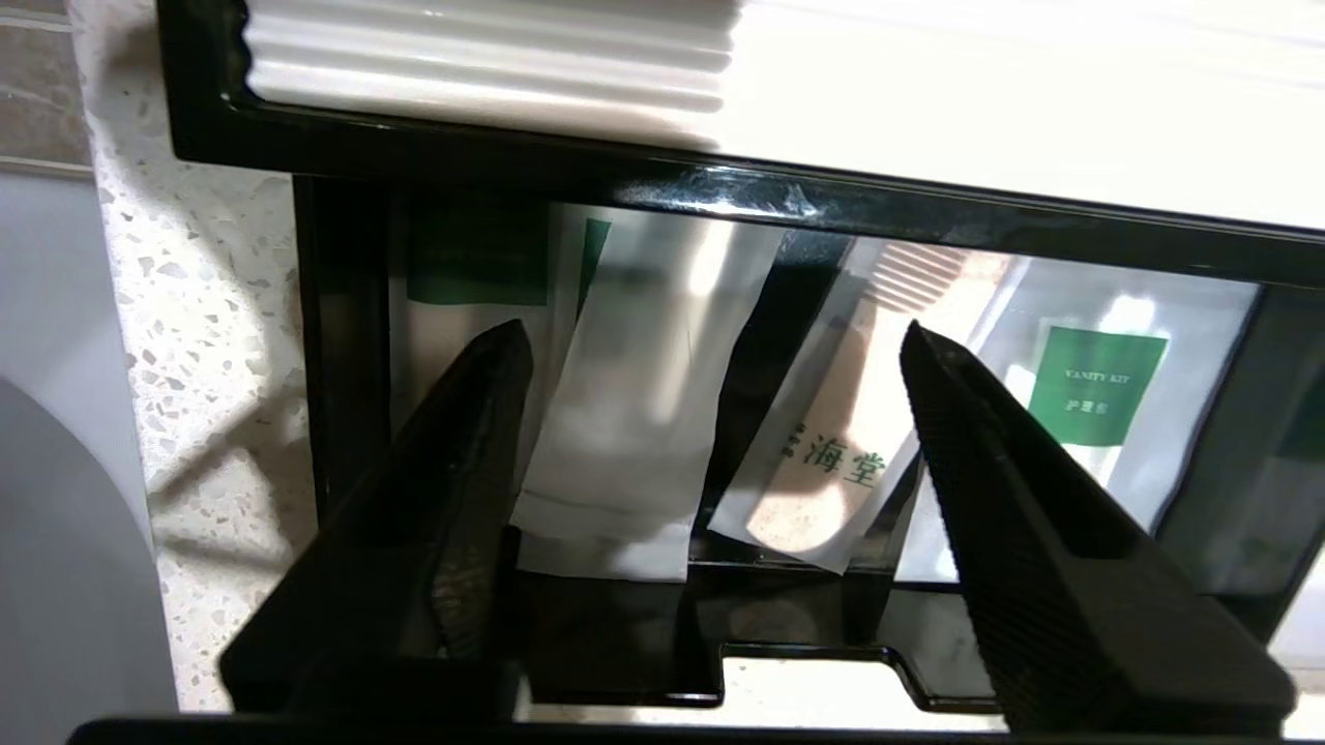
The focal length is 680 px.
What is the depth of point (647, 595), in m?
0.164
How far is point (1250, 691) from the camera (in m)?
0.061
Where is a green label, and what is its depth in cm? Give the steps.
Position in the image: (1096, 387)
Opposite edges: (1081, 445), (1108, 332)
Apparent span = sqrt((1108 - 1081)^2 + (445 - 332)^2) = 116 px
True span ≈ 2.8 cm
Distance = focal length * true span / apparent span = 680 * 2.8 / 116 = 16.4 cm
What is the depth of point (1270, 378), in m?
0.159
